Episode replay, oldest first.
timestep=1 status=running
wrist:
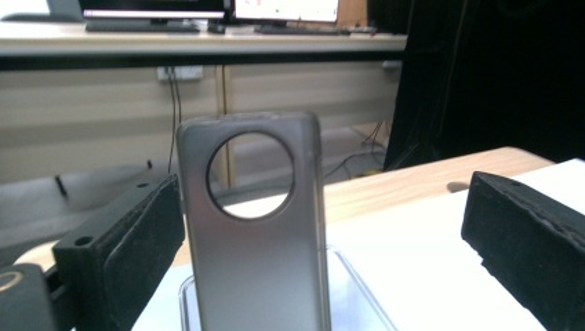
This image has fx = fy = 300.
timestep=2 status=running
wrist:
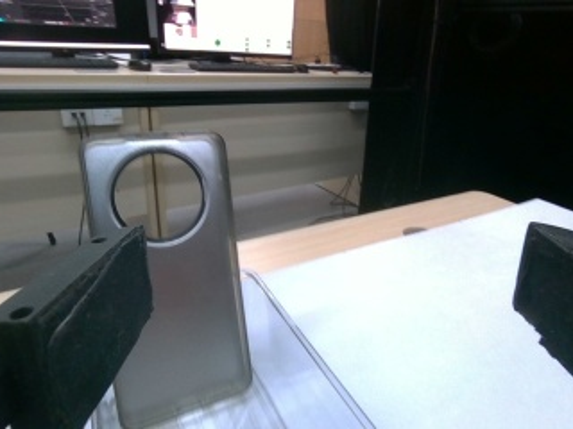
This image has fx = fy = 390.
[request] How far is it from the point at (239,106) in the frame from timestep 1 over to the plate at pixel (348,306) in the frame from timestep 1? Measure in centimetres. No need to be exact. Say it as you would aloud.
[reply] One hundred twenty-seven centimetres
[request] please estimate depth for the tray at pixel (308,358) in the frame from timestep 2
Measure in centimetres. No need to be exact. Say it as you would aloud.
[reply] Eighteen centimetres
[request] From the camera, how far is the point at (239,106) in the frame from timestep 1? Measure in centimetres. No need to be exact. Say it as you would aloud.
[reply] One hundred forty-one centimetres
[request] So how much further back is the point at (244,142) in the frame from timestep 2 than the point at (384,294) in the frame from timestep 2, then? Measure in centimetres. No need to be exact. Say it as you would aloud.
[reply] One hundred twenty-four centimetres
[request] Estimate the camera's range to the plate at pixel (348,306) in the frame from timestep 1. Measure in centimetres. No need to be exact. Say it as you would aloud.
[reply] Twenty-four centimetres
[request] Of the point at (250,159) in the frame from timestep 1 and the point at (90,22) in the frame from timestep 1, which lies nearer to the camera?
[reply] The point at (90,22) in the frame from timestep 1
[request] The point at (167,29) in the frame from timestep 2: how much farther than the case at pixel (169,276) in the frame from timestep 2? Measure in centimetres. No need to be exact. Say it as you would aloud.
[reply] One hundred thirty-two centimetres
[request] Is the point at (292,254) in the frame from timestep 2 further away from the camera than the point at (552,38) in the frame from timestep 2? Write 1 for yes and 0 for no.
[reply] 0
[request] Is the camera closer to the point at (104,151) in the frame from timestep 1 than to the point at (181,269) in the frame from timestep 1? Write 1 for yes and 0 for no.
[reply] 0
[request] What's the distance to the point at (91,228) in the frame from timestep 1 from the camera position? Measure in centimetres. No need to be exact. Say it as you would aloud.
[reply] Six centimetres
